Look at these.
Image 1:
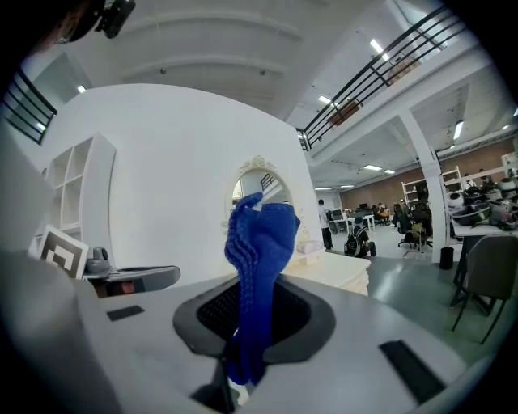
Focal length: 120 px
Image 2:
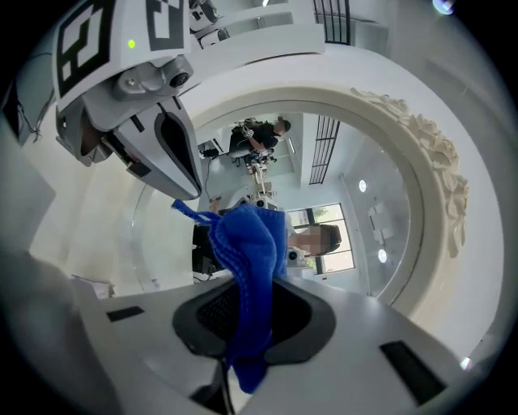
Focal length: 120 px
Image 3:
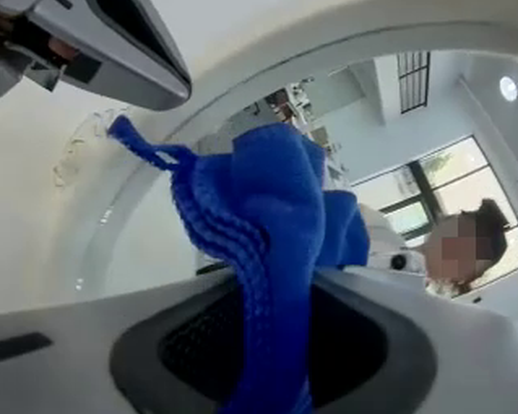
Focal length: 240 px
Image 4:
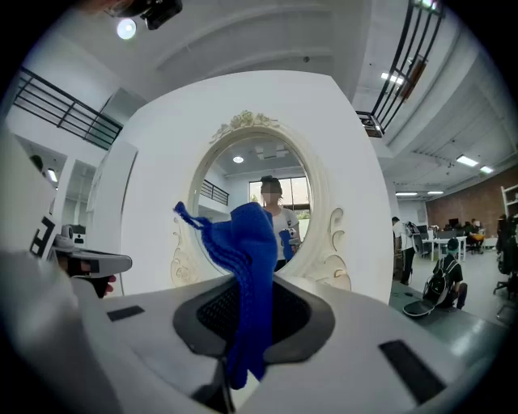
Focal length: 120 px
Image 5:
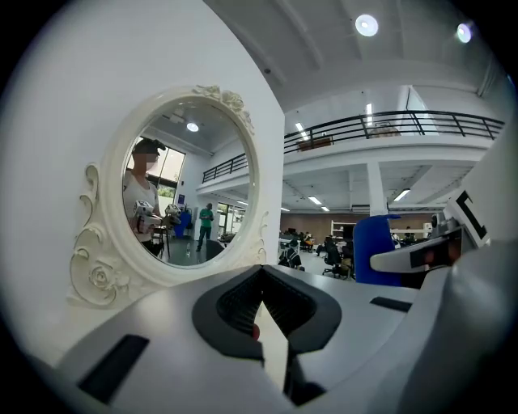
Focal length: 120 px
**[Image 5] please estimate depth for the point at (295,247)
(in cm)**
Approximately 244.5 cm.

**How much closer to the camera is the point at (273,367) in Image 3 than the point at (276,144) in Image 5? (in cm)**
64.4 cm.

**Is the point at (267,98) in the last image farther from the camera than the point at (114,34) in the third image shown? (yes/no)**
Yes.

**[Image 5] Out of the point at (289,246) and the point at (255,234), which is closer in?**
The point at (255,234).

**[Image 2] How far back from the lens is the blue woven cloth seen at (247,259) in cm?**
Approximately 8.4 cm.

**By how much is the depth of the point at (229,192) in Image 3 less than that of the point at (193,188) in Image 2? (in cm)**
2.3 cm.

